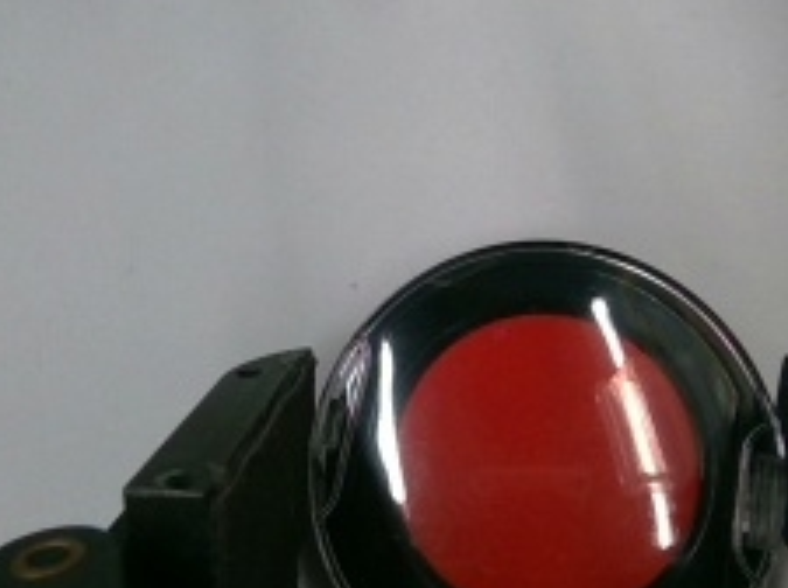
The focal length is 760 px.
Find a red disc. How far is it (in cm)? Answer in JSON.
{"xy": [548, 449], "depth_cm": 8.6}
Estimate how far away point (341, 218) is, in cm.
11.7
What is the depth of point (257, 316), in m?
0.112
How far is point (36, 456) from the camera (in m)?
0.107
